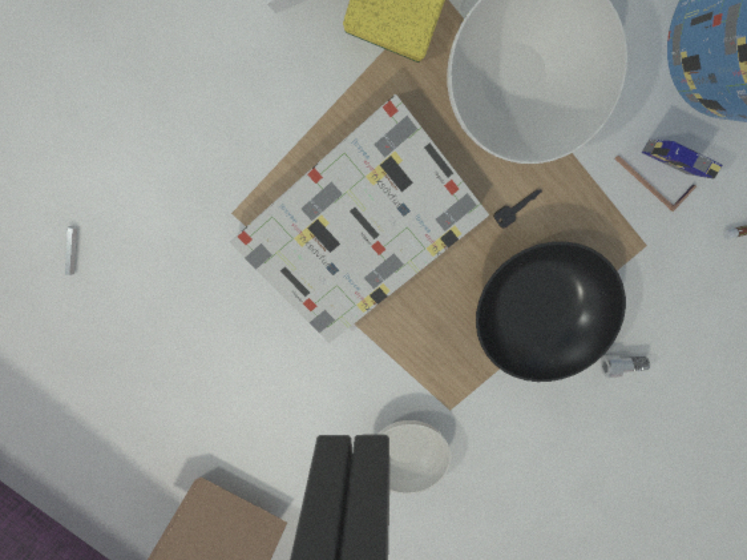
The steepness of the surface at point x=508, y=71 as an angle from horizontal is 0 deg.
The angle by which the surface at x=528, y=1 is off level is 53 deg.
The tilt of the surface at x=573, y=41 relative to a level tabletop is 46 deg.
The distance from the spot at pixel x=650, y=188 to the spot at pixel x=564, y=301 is 13.8 centimetres.
